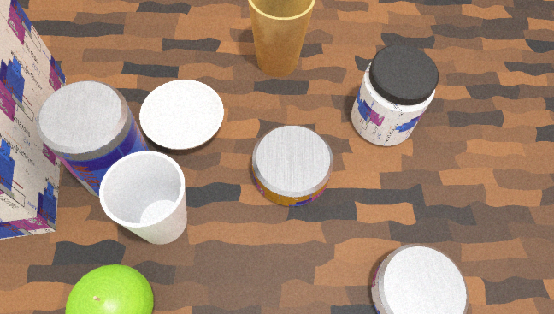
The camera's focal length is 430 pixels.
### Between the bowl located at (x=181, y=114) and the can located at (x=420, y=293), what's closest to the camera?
can

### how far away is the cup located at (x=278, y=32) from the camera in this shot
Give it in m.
0.453

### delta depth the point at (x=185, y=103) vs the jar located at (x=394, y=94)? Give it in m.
0.094

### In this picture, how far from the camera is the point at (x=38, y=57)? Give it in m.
0.447

